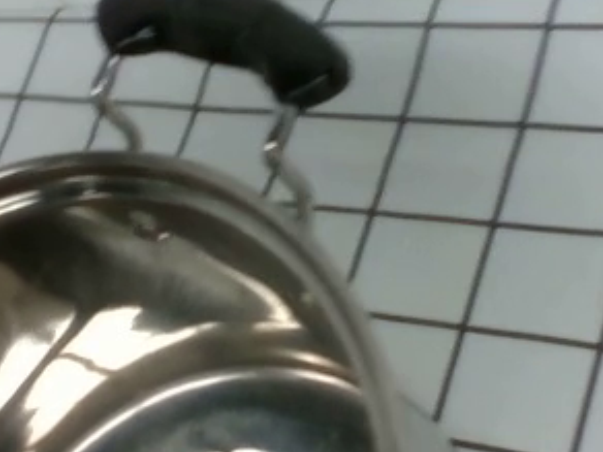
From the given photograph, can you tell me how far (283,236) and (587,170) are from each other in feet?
0.536

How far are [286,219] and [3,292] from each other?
0.113m

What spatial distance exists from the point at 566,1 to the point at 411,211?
0.326 feet

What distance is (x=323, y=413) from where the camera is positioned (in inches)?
16.03

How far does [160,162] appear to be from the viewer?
0.344 meters

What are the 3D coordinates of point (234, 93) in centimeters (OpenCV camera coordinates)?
(-2.7, -5.4, 51.6)

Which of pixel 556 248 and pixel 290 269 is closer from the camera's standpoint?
pixel 290 269

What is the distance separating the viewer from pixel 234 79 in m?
0.520

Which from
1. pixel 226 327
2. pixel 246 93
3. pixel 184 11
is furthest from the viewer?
pixel 246 93

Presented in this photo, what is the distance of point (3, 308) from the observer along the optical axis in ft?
1.270

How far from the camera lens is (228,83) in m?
0.520

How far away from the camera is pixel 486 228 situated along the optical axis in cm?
44.6

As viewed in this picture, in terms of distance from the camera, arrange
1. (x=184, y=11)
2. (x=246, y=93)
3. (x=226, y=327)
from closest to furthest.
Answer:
(x=184, y=11), (x=226, y=327), (x=246, y=93)

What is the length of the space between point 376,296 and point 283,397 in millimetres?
60

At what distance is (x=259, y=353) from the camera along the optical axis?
404 mm

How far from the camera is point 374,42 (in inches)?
19.72

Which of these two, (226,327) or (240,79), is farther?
(240,79)

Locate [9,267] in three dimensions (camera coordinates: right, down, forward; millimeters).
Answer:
(-88, 13, 379)

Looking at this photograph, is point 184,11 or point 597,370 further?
point 597,370

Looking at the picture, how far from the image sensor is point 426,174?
1.528 feet

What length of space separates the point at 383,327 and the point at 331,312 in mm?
146

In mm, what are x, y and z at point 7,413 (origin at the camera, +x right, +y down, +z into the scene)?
(-95, 61, 404)

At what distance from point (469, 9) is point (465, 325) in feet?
0.431
